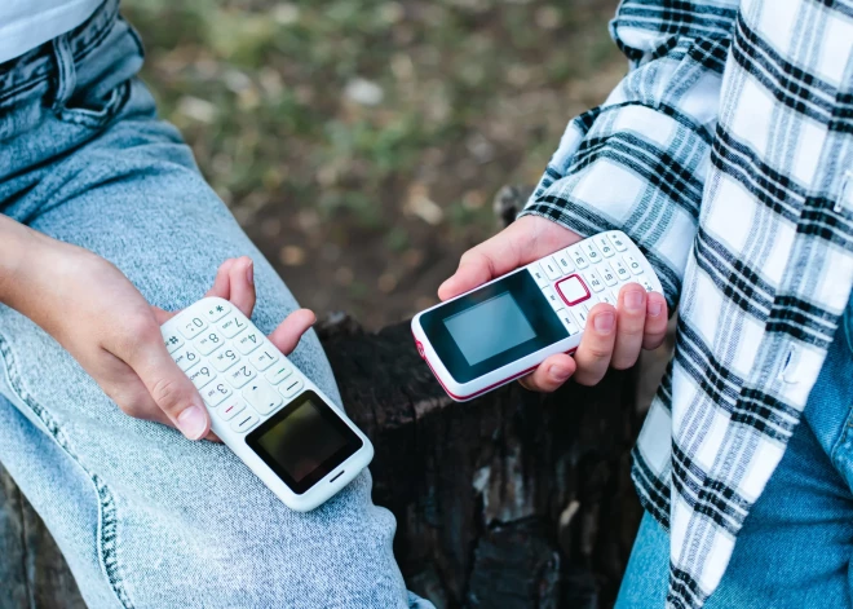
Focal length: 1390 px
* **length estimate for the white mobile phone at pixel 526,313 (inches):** 4.6
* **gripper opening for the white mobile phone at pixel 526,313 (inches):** 1.7
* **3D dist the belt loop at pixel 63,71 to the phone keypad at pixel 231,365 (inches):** 7.1
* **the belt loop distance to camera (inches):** 28.1
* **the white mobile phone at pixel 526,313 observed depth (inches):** 27.0
